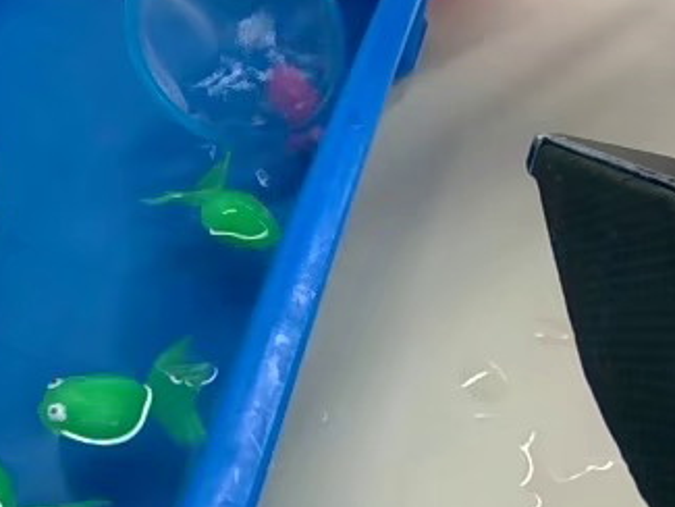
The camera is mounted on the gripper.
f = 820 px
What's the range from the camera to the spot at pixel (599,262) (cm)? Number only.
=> 9.0
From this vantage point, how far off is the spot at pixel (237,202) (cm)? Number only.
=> 22.2
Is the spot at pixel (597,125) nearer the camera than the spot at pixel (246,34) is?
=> no
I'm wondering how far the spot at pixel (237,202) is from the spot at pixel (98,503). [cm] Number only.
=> 8.8
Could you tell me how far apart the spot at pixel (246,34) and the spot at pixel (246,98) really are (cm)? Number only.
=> 2.0
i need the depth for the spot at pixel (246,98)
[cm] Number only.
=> 23.9
